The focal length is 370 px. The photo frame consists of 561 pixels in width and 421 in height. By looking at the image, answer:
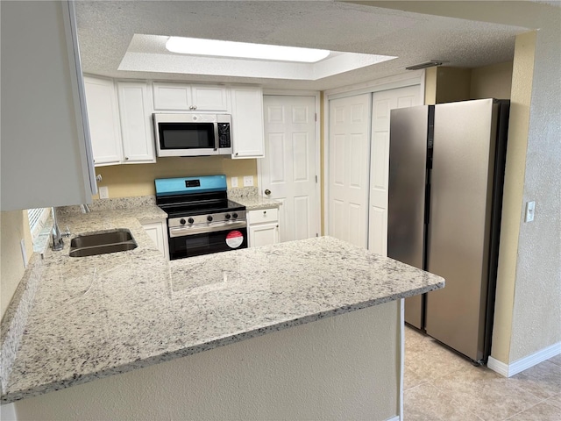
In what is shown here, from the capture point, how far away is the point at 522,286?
235 centimetres

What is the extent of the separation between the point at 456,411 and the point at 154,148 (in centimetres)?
309

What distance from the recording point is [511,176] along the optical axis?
2.25m

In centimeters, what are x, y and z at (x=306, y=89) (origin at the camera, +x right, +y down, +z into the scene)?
(30, -140, 436)

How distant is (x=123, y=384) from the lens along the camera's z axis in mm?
1271

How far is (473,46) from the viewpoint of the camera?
2.37m

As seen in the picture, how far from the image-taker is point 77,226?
2.92 meters

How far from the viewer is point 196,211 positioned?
3486 mm

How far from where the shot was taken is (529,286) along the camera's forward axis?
2.38 metres

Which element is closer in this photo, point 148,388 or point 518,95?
point 148,388

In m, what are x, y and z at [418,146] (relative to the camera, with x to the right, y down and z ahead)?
(0.99, -0.46, 2.69)

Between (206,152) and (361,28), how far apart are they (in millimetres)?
2056

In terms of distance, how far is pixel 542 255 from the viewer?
239 centimetres

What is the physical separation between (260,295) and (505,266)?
1736 mm

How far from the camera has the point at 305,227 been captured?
4.77 metres

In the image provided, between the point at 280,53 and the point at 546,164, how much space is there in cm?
214

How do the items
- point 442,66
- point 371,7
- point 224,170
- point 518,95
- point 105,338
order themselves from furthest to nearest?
point 224,170 → point 442,66 → point 518,95 → point 371,7 → point 105,338

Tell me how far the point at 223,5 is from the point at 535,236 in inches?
87.4

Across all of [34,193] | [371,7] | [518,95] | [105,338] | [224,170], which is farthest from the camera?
[224,170]

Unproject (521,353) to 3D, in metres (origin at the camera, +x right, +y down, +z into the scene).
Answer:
(1.57, 0.93, 2.45)

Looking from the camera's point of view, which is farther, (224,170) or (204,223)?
(224,170)

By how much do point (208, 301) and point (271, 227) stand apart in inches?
94.3

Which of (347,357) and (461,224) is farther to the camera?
(461,224)
